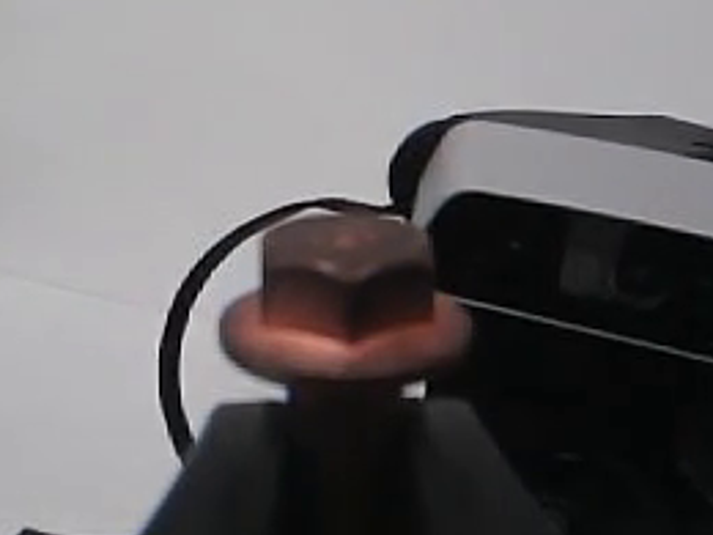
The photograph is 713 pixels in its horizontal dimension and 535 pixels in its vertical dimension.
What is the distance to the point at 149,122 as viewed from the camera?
90.7 cm

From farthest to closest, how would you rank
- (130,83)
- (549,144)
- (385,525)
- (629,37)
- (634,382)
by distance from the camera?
(130,83)
(629,37)
(634,382)
(549,144)
(385,525)

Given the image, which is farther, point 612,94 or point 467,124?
point 612,94

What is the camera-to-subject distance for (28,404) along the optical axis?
759 millimetres

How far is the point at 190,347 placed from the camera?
2.881 ft

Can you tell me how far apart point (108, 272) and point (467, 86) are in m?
0.289

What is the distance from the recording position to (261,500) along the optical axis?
3.83 inches

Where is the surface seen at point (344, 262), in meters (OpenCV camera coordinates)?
(-0.001, 0.000, 0.106)

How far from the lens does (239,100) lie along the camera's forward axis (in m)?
0.884

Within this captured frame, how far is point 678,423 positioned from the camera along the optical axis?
0.827ft

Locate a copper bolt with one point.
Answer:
[344, 325]

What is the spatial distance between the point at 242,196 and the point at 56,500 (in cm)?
30.2

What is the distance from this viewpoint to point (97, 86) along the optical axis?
35.92 inches

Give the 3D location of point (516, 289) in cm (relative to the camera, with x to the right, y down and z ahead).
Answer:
(2.5, 0.3, 21.6)

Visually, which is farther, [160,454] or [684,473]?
[160,454]

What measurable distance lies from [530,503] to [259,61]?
793 mm

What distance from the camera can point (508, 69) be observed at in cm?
82.8

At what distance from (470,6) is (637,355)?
2.003 ft
